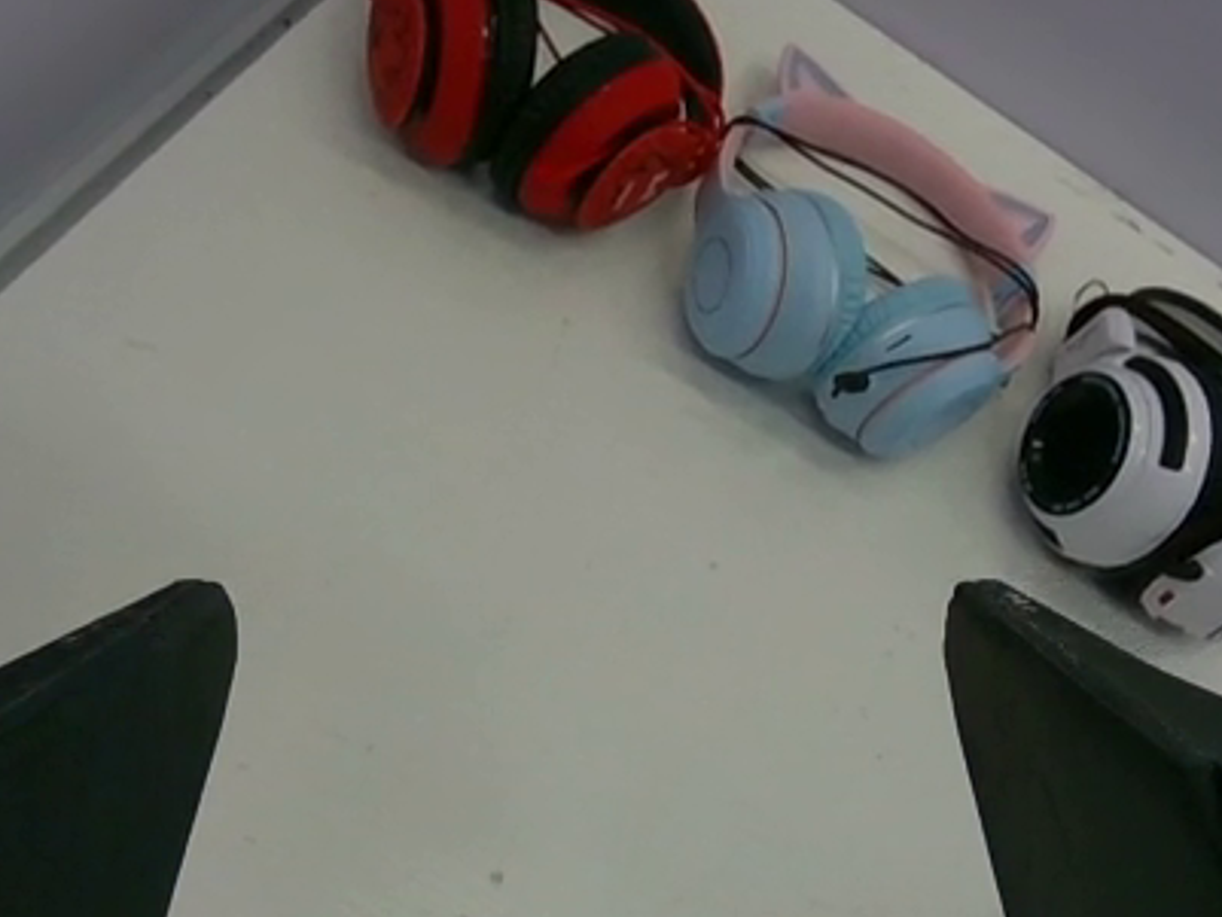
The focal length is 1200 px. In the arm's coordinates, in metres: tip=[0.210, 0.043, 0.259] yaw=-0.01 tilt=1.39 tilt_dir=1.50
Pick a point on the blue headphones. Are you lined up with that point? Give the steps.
Blue headphones: pixel (906, 364)
Spot straight below the gripper: (322, 911)
Offset right in the image ~ 0.194 m
Offset up in the image ~ 0.206 m
Image right, in the arm's axes = (cos(yaw), sin(yaw)) = (cos(-0.01), sin(-0.01)) = (1.000, -0.010)
Image up, in the arm's axes = (-sin(yaw), cos(yaw)) = (0.010, 1.000)
Move = offset right * image right + offset up * image up = 0.194 * (1.000, -0.010) + 0.206 * (0.010, 1.000) = (0.196, 0.204) m
New position = tip + move = (0.210, 0.043) + (0.196, 0.204) = (0.406, 0.247) m
Length of the move = sqrt(0.196**2 + 0.204**2) = 0.283 m
Lined up (within 0.02 m)? 0.283 >= 0.02, so no
